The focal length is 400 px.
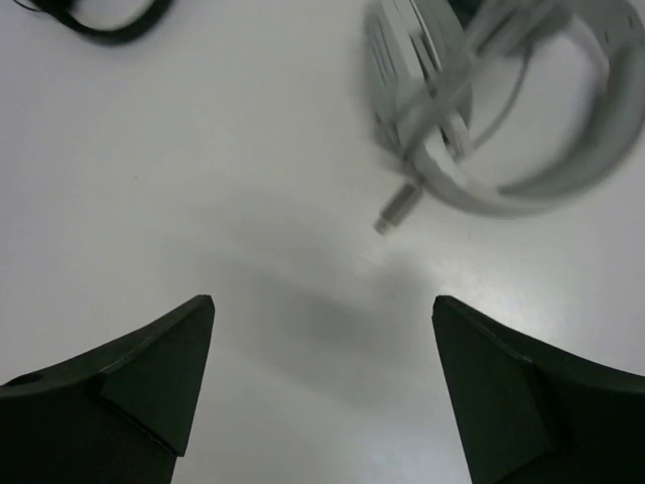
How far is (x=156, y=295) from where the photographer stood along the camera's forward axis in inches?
13.97

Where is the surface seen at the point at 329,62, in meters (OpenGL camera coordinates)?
(-0.001, 0.162, -0.345)

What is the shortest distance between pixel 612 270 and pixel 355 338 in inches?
8.01

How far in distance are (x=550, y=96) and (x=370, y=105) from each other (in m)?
0.141

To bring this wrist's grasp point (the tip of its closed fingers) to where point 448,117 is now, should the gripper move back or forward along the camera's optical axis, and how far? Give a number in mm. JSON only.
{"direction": "forward", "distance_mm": 93}

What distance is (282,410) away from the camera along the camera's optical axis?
0.330 m

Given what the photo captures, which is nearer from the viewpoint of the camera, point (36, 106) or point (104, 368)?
point (104, 368)

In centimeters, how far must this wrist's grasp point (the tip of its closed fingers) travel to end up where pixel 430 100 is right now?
15.8

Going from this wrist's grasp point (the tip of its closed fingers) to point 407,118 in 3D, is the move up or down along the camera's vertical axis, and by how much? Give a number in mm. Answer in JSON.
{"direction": "up", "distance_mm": 105}

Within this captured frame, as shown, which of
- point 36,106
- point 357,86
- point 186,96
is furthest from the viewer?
point 36,106

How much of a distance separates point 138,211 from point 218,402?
0.187 meters

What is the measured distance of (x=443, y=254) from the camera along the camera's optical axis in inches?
12.53

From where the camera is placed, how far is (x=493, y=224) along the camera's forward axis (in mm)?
314

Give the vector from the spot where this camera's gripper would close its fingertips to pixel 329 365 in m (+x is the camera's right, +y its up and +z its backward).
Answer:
(0.002, -0.076, -0.178)

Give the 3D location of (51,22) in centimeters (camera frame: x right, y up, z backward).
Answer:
(-27.9, 22.5, -39.4)

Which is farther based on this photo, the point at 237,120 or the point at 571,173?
the point at 237,120

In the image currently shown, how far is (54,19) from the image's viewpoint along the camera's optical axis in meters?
0.394

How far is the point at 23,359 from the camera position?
1.221ft

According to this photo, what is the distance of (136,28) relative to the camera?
1.206 ft

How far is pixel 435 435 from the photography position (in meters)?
0.310

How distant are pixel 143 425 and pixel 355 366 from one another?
247 mm

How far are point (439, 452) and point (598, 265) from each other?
18.9 centimetres

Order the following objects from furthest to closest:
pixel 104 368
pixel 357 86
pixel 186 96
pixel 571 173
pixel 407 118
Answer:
pixel 186 96, pixel 357 86, pixel 571 173, pixel 407 118, pixel 104 368

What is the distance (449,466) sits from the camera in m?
0.306

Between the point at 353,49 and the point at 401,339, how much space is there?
9.80 inches

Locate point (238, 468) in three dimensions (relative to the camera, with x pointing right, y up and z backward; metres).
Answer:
(-0.077, -0.187, -0.332)

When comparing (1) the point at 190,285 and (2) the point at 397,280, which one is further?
(1) the point at 190,285
